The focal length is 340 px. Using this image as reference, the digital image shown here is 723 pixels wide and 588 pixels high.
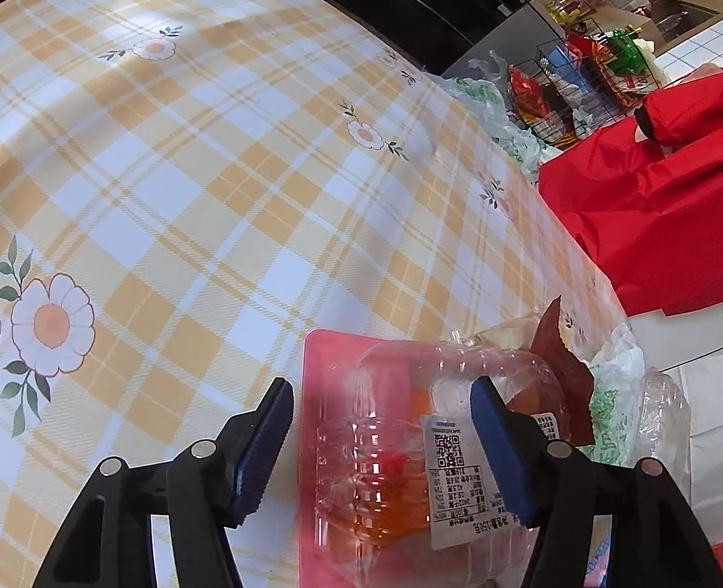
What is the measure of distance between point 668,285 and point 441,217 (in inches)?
20.01

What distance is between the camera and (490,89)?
3.128 feet

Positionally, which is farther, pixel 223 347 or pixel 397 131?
pixel 397 131

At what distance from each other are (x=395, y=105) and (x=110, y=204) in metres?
0.254

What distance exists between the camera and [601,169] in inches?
21.13

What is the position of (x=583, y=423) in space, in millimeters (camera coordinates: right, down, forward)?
(133, 79, 164)

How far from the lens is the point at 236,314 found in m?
0.136

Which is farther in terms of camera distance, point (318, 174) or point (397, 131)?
point (397, 131)

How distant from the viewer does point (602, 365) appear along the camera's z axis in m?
0.228

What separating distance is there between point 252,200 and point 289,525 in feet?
0.487

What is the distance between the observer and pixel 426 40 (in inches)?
53.30

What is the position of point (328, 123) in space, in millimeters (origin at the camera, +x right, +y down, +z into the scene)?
(-24, -117, 215)

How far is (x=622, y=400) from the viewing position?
0.670 ft

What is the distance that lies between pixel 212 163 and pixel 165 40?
0.123m

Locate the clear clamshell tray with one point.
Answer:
(427,469)

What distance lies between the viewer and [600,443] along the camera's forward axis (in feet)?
0.709

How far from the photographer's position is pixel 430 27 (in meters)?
1.286

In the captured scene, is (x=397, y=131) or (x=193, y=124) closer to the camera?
(x=193, y=124)
